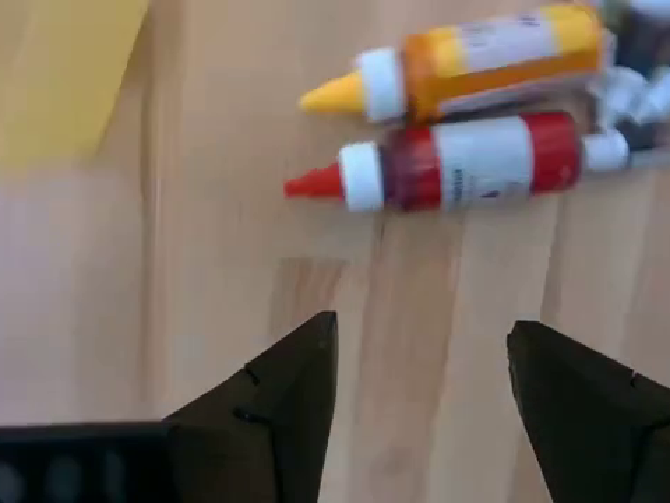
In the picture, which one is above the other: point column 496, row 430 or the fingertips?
the fingertips
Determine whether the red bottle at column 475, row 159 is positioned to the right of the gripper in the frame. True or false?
true
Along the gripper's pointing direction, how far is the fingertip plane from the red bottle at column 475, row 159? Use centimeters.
approx. 8.0 cm
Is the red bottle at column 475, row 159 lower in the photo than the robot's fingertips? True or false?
false
